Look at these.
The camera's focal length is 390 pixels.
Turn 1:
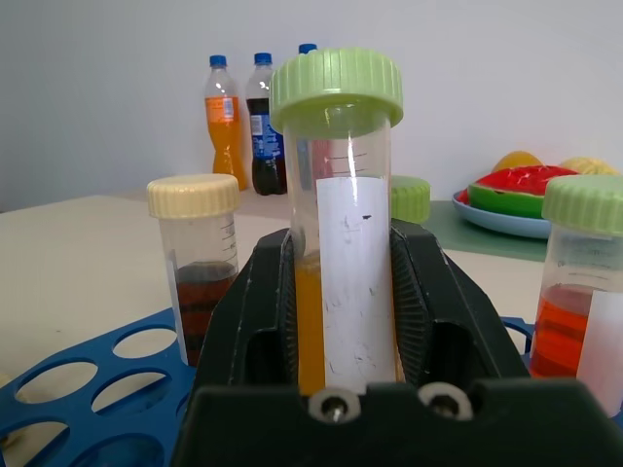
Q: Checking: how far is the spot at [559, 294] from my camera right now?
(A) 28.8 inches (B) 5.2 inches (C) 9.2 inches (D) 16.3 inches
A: (B)
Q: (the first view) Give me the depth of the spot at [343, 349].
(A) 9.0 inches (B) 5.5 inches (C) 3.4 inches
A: (C)
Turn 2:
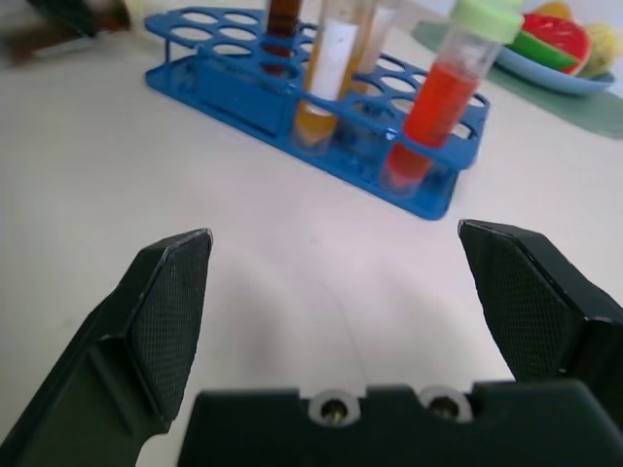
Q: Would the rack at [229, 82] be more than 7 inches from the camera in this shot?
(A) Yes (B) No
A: (A)
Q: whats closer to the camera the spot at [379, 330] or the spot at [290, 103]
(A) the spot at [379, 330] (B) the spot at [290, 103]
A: (A)
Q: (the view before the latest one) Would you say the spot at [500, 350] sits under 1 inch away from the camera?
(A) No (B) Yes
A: (A)
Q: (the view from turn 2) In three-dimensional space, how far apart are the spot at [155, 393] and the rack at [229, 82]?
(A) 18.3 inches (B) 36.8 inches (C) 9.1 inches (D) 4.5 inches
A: (C)
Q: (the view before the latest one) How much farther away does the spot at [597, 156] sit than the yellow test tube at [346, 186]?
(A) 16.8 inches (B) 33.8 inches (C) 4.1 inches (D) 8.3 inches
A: (A)
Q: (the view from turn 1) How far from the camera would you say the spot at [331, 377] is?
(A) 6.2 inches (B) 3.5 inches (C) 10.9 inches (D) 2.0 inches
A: (B)
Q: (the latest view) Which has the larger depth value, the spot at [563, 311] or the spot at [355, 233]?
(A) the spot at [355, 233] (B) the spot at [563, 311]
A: (A)
